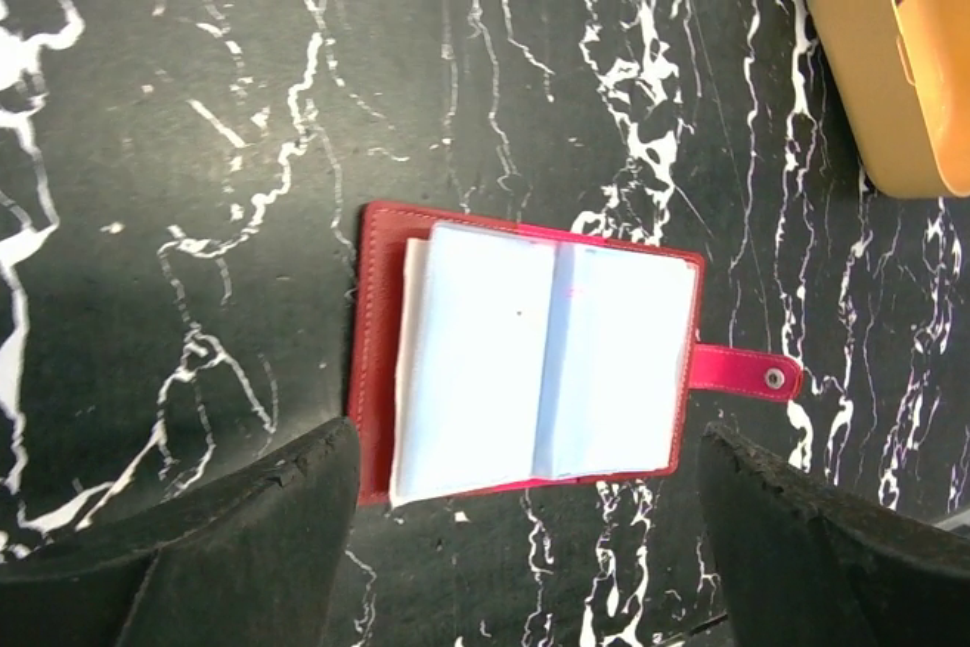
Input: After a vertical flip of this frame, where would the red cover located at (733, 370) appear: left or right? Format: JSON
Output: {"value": "right"}
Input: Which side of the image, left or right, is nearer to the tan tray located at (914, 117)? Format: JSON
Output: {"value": "right"}
